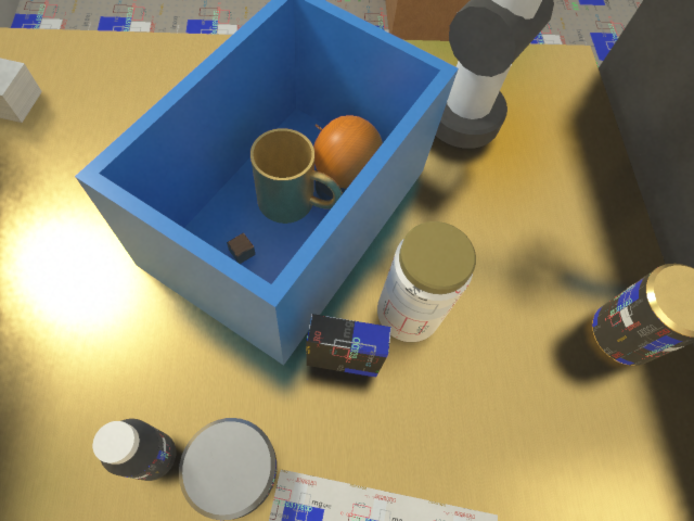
closest to cam between the bottle at pixel (135,449) and the mug at pixel (286,162)? The bottle.
What's the range from the camera to the can at pixel (228,469)? Roughly 456 millimetres.
Give the depth of pixel (657,390) relative to the camera. Roughly 553 millimetres.
How much is the distance from pixel (297,332) to the can at pixel (228,469)? Roughly 137 millimetres.
Pick the farther one: the jar at pixel (425,280) or pixel (488,419). Pixel (488,419).
What is the depth value of pixel (315,38)? Roughly 562 millimetres.
Between the jar at pixel (425,280) and pixel (466,198), how far is it? Roughly 251 millimetres.
Which is at a greater distance from the camera, pixel (181,48) or pixel (214,286)? Pixel (181,48).
